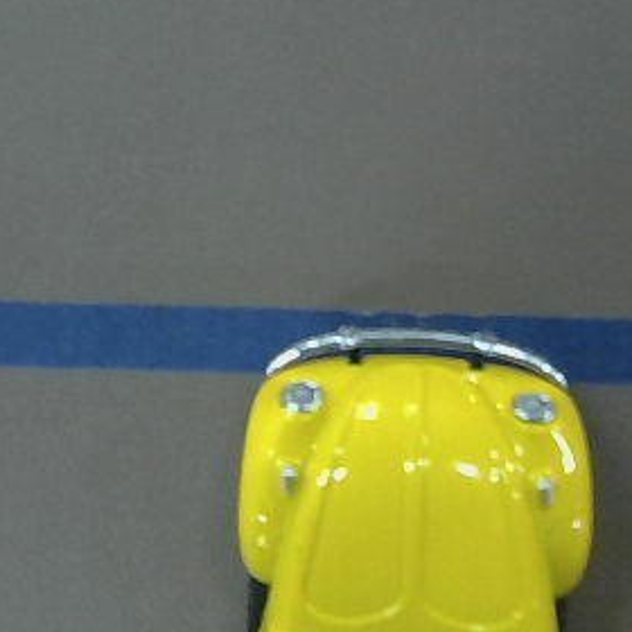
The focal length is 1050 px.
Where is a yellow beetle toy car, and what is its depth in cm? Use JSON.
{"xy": [423, 547], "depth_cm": 12.9}
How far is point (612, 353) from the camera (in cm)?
16.1
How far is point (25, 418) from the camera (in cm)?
16.2
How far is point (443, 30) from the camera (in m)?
0.161
